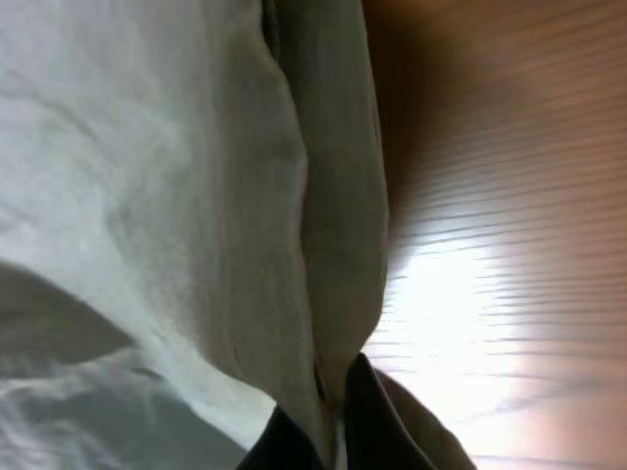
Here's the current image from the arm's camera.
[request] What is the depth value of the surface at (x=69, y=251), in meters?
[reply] 0.217 meters
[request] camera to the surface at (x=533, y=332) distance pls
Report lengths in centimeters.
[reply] 19.0 centimeters
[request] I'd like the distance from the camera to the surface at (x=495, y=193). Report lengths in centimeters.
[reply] 16.5 centimeters
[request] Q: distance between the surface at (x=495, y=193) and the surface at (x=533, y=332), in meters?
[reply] 0.072 meters
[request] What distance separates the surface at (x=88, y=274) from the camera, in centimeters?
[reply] 22.1 centimeters
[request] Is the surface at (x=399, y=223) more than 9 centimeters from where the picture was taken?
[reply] yes
